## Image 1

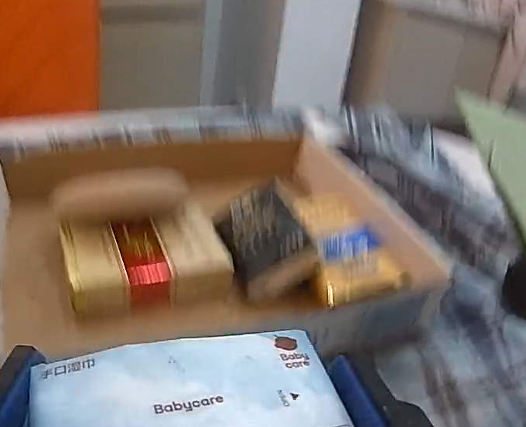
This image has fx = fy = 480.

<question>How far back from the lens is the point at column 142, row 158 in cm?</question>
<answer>33.5 cm</answer>
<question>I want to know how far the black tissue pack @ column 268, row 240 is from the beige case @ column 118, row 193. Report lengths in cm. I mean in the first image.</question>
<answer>9.0 cm</answer>
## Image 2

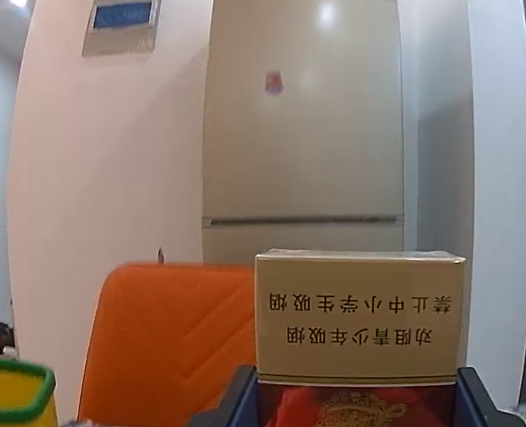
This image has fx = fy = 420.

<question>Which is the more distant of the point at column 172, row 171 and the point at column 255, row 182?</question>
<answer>the point at column 172, row 171</answer>
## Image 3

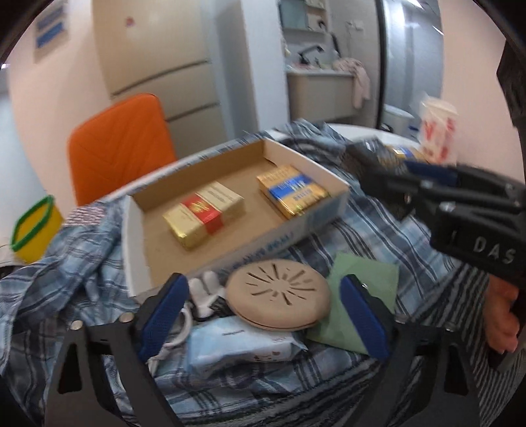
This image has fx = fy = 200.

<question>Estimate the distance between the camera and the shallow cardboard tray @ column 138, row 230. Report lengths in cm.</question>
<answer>23.8 cm</answer>
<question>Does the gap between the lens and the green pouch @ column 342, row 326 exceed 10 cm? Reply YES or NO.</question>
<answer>YES</answer>
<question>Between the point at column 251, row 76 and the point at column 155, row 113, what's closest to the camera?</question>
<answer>the point at column 155, row 113</answer>
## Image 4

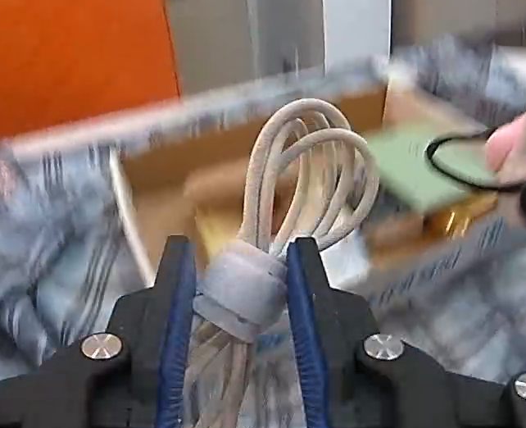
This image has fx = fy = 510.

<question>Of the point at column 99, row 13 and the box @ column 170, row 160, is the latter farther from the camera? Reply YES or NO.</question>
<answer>NO</answer>
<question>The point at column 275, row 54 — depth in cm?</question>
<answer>166.8 cm</answer>
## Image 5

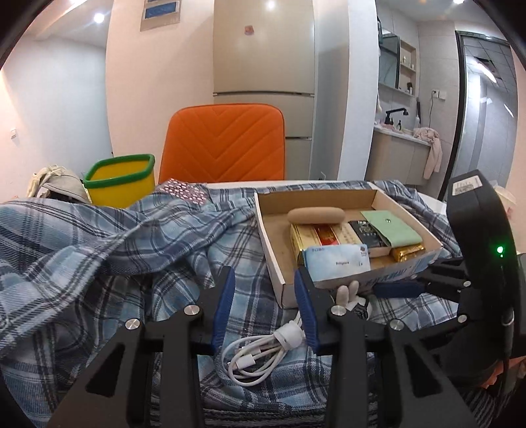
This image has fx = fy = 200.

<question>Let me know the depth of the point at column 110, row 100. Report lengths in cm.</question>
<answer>105.2 cm</answer>
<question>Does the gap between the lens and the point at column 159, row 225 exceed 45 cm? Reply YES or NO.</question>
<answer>NO</answer>
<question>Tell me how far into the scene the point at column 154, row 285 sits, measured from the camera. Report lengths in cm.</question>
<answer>17.1 cm</answer>
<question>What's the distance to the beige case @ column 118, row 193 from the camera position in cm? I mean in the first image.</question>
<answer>25.5 cm</answer>
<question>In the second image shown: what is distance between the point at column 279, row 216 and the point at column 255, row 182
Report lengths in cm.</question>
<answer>10.5 cm</answer>
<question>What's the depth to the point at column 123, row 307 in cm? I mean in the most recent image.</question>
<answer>14.2 cm</answer>
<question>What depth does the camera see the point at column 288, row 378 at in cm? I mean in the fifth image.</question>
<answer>12.1 cm</answer>
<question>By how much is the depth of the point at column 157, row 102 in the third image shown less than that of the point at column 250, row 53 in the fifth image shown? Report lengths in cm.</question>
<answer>37.7 cm</answer>
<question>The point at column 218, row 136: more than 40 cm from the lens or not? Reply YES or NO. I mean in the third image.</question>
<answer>YES</answer>
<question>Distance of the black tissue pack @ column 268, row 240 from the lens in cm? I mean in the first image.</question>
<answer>27.4 cm</answer>
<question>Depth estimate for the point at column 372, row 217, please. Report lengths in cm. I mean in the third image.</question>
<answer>22.7 cm</answer>
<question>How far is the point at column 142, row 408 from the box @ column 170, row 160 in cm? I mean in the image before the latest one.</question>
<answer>30.8 cm</answer>
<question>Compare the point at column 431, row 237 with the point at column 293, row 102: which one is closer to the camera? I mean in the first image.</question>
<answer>the point at column 431, row 237</answer>
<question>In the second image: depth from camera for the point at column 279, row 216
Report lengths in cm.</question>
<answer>105.1 cm</answer>
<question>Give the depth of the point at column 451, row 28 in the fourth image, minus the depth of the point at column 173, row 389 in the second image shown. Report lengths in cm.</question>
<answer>99.7 cm</answer>
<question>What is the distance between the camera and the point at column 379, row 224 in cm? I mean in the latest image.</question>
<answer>26.7 cm</answer>
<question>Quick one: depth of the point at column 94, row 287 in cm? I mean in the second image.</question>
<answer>155.1 cm</answer>
